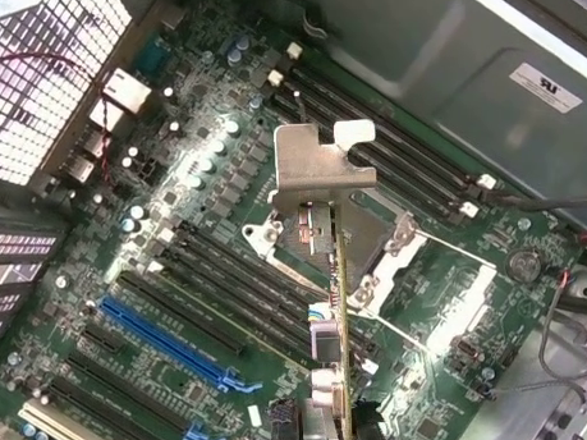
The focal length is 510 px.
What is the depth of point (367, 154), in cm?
32.2
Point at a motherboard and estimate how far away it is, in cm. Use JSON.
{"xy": [159, 338], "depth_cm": 31.9}
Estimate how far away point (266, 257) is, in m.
0.321
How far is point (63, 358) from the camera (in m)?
0.323
